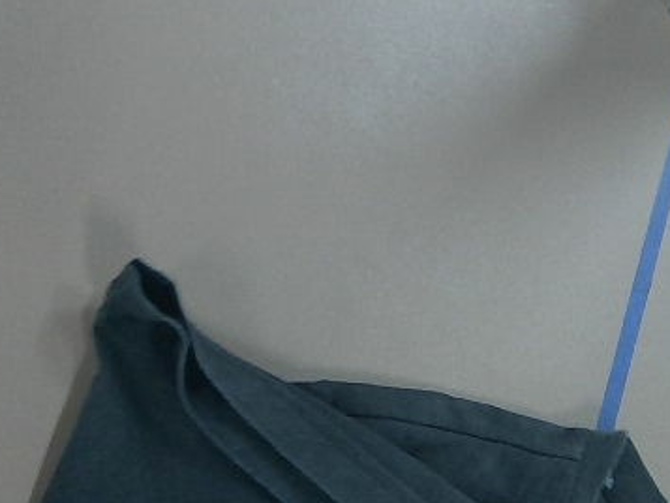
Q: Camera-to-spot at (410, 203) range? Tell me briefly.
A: That's 0.368 meters.
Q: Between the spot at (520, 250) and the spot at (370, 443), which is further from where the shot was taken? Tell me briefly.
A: It's the spot at (520, 250).
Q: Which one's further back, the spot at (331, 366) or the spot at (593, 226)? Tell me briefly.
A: It would be the spot at (593, 226).
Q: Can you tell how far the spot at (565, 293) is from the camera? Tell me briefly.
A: Its depth is about 0.395 meters.
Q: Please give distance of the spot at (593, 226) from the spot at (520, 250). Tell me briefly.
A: It comes to 0.043 meters.
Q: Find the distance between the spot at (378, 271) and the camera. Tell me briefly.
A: 0.356 meters, roughly.
